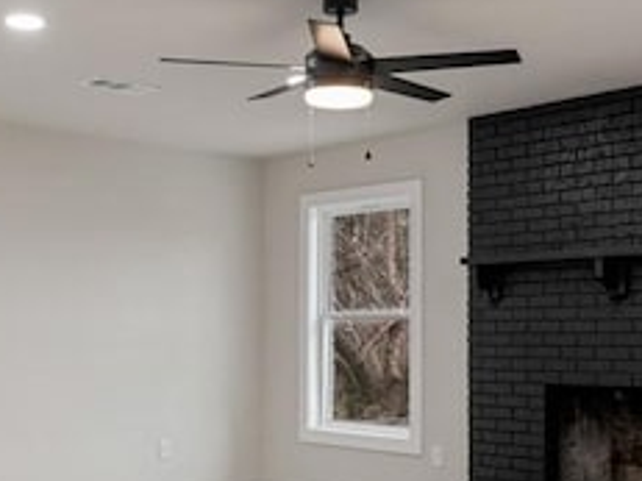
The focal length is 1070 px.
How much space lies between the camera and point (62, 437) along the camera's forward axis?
255 inches

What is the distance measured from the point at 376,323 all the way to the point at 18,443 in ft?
8.09

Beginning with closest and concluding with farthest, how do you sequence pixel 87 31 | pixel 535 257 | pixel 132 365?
pixel 87 31, pixel 535 257, pixel 132 365

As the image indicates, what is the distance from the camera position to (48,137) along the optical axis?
260 inches

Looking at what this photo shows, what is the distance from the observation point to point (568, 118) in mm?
5921

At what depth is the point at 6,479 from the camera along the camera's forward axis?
6.17 m

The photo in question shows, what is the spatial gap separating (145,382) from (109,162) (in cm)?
145

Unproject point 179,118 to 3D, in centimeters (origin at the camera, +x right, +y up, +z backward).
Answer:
(-83, 70, -627)

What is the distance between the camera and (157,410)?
276 inches

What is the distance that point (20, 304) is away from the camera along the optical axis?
6.37m

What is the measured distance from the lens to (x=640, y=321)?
556 centimetres

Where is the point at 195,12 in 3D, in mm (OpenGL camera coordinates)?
(-498, 891, -4283)

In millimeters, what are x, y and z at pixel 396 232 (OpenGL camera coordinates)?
(489, 46, -7117)

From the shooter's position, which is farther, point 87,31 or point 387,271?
point 387,271

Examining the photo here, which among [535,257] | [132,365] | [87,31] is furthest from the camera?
[132,365]

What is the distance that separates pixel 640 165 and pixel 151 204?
10.4 feet

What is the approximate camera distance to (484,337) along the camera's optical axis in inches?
246

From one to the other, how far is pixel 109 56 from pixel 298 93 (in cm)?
104

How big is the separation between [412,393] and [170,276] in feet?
5.96

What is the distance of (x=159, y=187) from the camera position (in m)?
7.19

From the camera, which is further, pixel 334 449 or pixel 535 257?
pixel 334 449

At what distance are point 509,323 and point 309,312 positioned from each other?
5.74ft

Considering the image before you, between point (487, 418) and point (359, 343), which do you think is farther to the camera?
point (359, 343)
